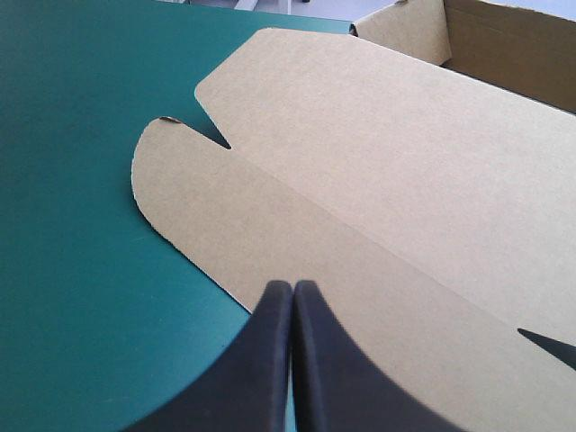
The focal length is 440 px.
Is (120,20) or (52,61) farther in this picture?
(120,20)

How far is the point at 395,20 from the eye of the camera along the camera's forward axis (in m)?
0.528

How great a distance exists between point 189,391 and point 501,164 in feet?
1.098

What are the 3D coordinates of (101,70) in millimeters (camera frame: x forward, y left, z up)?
(567, 235, 157)

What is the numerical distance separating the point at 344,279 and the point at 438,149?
0.135 meters

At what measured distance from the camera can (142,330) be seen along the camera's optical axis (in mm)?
311

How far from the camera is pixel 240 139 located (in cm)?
42.4

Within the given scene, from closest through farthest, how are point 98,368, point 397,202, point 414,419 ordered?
point 414,419 → point 98,368 → point 397,202

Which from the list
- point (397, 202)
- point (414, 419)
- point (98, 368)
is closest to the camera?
point (414, 419)

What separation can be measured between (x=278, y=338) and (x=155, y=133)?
40.0 centimetres

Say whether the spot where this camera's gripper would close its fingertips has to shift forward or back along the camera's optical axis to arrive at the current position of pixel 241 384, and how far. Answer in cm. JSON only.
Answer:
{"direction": "back", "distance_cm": 5.0}

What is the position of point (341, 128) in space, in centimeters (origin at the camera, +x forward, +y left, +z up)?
(40.2, -4.9, 6.0)

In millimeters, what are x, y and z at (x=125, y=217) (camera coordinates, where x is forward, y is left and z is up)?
(388, 140, -19)

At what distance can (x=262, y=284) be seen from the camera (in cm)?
33.5

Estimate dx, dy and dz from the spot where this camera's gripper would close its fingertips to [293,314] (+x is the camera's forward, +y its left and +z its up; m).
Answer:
(-0.023, 0.000, 0.005)

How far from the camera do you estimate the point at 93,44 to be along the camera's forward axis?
0.619 meters

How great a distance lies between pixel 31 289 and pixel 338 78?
32.0cm

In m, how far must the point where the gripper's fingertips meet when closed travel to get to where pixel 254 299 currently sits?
0.213

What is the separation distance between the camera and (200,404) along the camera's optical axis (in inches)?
2.58

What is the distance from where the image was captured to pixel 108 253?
0.359 meters

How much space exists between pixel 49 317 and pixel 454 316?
10.94 inches

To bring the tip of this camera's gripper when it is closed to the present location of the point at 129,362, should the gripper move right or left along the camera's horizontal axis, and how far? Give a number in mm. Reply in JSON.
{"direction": "left", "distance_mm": 105}

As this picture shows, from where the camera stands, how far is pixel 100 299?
328 mm

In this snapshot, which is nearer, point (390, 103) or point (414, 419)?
point (414, 419)

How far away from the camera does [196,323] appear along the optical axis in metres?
0.317

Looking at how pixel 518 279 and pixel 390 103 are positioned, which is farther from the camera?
pixel 390 103

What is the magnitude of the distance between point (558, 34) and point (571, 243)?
0.322 meters
